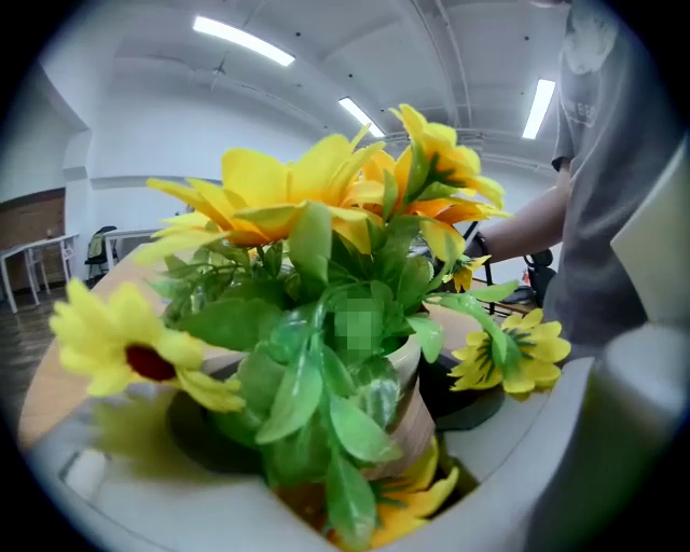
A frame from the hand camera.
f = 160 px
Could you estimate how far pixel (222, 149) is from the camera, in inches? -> 75.2 inches
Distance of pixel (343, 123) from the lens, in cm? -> 292.9 centimeters
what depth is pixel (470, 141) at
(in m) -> 2.196 meters
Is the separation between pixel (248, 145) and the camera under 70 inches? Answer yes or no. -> no
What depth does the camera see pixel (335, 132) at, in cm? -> 300.1 centimeters
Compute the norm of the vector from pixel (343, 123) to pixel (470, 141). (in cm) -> 273.0 centimeters
